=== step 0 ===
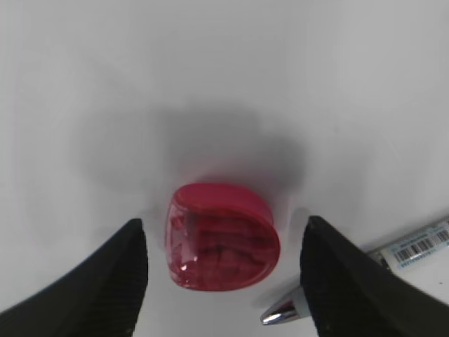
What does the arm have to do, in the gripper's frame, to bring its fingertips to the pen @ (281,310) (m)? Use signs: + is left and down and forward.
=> [-0.024, +0.044, +0.003]
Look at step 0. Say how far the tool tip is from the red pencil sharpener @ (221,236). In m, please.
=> 0.003
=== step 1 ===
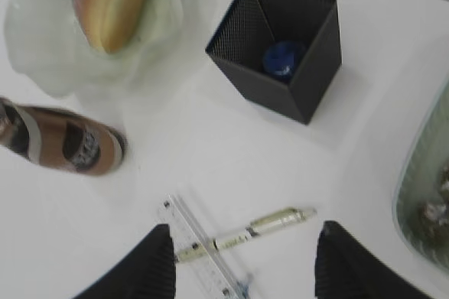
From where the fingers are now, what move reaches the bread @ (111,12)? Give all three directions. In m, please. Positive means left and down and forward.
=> [+0.126, -0.046, +0.313]
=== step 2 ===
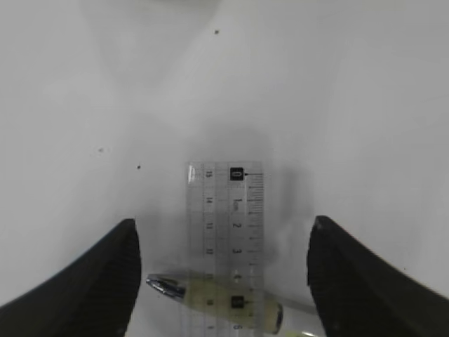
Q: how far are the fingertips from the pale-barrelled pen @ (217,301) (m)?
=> 0.037
